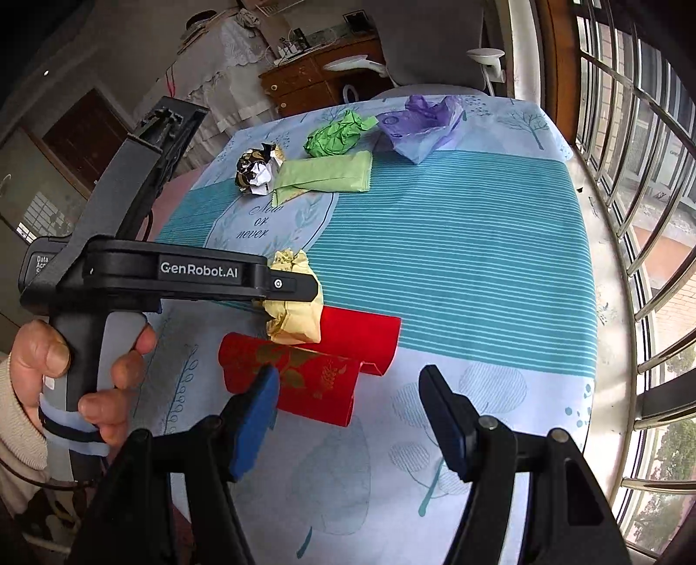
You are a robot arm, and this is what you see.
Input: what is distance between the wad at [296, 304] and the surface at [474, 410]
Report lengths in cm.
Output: Around 12.6 cm
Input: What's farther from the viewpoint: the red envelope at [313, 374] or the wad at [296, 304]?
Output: The wad
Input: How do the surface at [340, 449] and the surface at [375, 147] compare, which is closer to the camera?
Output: The surface at [340, 449]
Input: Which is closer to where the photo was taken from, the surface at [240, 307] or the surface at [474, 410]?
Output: The surface at [474, 410]
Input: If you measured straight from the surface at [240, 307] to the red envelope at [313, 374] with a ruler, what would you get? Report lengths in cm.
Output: Around 13.9 cm
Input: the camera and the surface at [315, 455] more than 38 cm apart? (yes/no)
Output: No
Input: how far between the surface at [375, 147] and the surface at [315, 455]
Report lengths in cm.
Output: Around 33.1 cm
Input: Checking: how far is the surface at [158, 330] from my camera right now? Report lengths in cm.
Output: Around 28.1 cm
